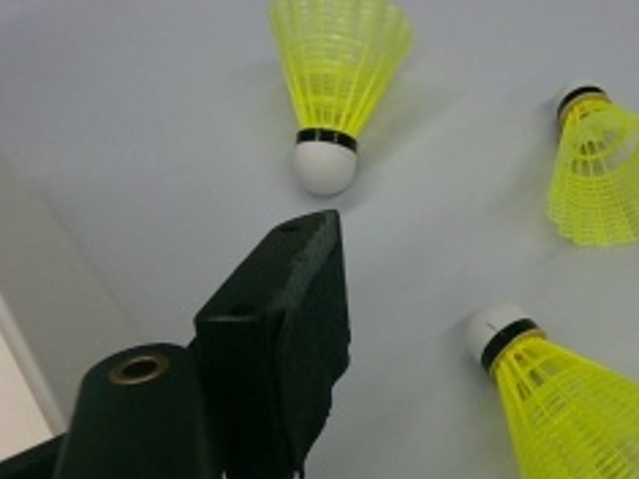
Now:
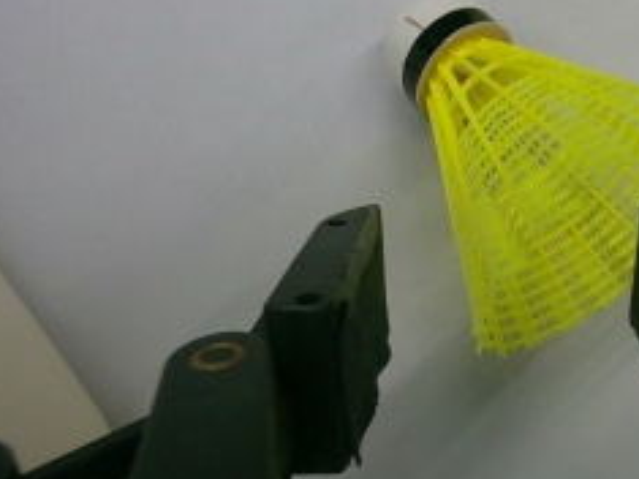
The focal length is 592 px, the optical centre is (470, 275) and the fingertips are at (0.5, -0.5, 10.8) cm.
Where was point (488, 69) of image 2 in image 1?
[539, 361]
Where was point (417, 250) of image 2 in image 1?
[483, 464]
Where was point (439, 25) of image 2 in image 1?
[508, 330]
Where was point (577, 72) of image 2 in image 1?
[598, 369]
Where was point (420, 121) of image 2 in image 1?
[483, 378]
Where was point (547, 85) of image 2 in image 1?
[577, 376]
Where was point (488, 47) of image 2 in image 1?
[536, 344]
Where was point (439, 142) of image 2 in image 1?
[506, 401]
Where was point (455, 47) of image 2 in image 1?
[517, 343]
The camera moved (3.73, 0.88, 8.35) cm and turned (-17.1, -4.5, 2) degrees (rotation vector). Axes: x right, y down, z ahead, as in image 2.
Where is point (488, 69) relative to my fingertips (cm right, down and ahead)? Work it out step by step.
Match in image 1: (539, 361)
Lens distortion: small
Without the rotation = (539, 361) rotated by (17.1, 4.5, -2) degrees = (587, 180)
Shift in y = 180 - 69 = 111 px
Pixels from centre = 180 - 275 = -95 px
Depth = (focal length * move down - pixels from centre * move ahead) / shift = (592 * 0.88 - (-95) * 8.35) / 111 = (520.96 - (-793.25)) / 111 = 1314.21 / 111 = 11.8 cm
Right of the camera = (x - centre x) * depth / focal length = (488 - 470) * 11.8 / 592 = 0.4 cm
Down from the camera = (y - centre y) * depth / focal length = (69 - 275) * 11.8 / 592 = -4.1 cm
From the fingertips = (right, down, depth) - fingertips = (0.4, -4.1, 11.8) - (0.5, -0.5, 10.8) = (-0.1, -3.6, 1.0) cm
Would closing now pinch that exact spot? no
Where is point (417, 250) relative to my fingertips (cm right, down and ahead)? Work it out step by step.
Match in image 1: (483, 464)
Lens distortion: small
Without the rotation = (483, 464) rotated by (17.1, 4.5, -2) degrees = (532, 280)
Shift in x = 532 - 417 = 115 px
Pixels from centre = 532 - 470 = 62 px
Depth = (focal length * move right - pixels from centre * move ahead) / shift = (592 * 3.73 - 62 * 8.35) / 115 = (2208.16 - 517.7) / 115 = 1690.46 / 115 = 14.7 cm
Right of the camera = (x - centre x) * depth / focal length = (417 - 470) * 14.7 / 592 = -1.3 cm
Down from the camera = (y - centre y) * depth / focal length = (250 - 275) * 14.7 / 592 = -0.6 cm
From the fingertips = (right, down, depth) - fingertips = (-1.3, -0.6, 14.7) - (0.5, -0.5, 10.8) = (-1.8, -0.1, 3.9) cm
Would closing now pinch that exact spot? no
